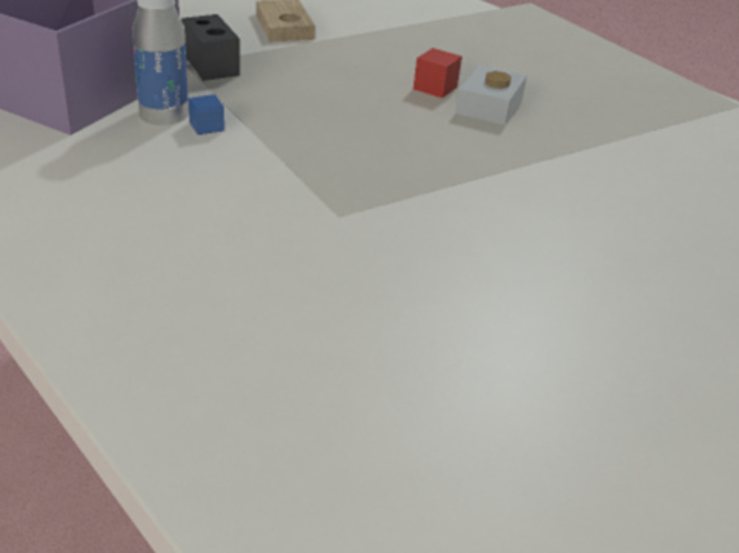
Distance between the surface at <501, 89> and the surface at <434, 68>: 7 centimetres
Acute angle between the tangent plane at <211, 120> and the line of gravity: 0°
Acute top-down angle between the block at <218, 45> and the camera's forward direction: 30°
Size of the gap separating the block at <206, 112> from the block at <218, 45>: 8 centimetres
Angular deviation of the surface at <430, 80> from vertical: 0°
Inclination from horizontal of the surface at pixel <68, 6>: 90°
